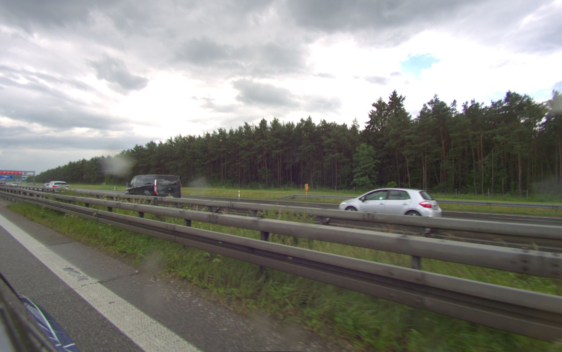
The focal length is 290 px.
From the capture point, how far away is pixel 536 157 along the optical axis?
41.2 m

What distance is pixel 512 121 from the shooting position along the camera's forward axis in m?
39.8

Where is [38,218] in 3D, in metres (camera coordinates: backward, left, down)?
(-10.77, 8.78, 1.55)

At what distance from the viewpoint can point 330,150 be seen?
51011mm

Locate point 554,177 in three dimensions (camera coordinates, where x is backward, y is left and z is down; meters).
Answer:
(-36.63, -34.82, 0.27)

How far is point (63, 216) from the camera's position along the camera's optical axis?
10311 millimetres

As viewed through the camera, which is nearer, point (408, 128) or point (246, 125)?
point (408, 128)

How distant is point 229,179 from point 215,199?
62.2m

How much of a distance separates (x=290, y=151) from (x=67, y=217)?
52781 millimetres

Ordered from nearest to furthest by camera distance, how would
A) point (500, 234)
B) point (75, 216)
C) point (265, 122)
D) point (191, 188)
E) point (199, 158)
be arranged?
point (500, 234)
point (75, 216)
point (191, 188)
point (265, 122)
point (199, 158)

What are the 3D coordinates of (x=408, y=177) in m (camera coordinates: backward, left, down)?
(-48.96, -22.05, 0.39)

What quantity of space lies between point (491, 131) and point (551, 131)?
695 centimetres

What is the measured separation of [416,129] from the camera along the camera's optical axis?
4277 centimetres

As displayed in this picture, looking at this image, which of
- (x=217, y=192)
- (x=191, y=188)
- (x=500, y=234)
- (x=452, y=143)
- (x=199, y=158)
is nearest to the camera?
(x=500, y=234)

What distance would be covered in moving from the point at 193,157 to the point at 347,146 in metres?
43.9

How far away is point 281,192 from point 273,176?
7.97 metres

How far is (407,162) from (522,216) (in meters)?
53.9

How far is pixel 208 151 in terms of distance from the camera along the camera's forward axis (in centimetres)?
7723

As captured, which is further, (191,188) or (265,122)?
(265,122)

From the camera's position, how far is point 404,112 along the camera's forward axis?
52324mm

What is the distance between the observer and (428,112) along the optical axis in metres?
44.8

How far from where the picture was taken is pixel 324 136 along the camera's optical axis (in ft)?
181

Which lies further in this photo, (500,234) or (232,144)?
(232,144)
